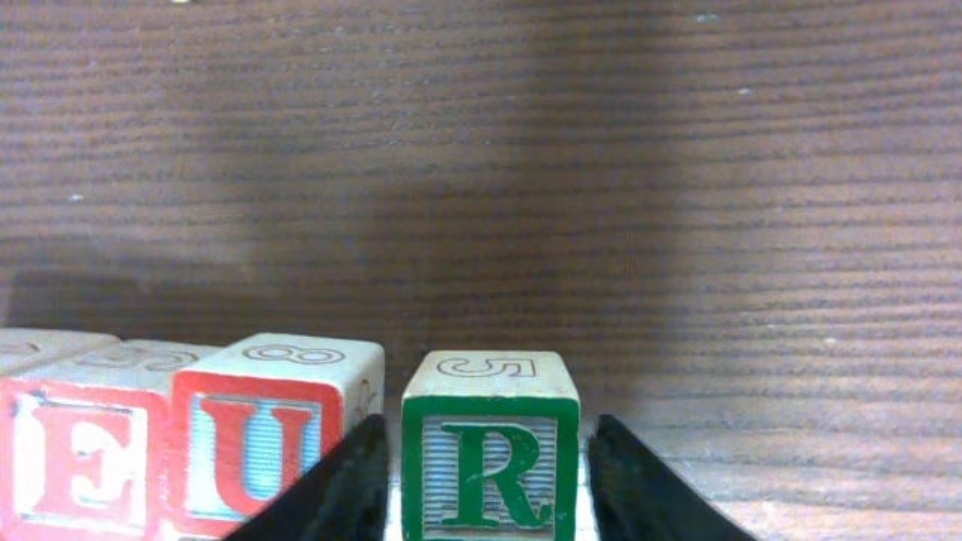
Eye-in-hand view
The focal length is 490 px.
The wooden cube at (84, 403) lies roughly 7.0 cm from the fingertips.
